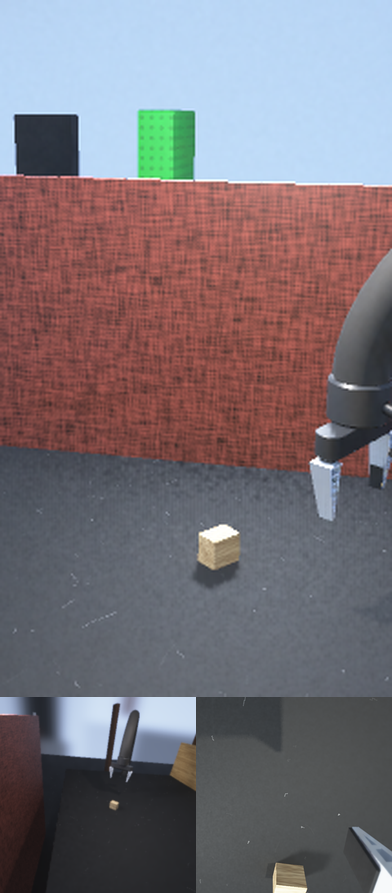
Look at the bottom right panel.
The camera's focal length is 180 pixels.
- The gripper tips — how far from the block? Spell it out.
- Seventeen centimetres
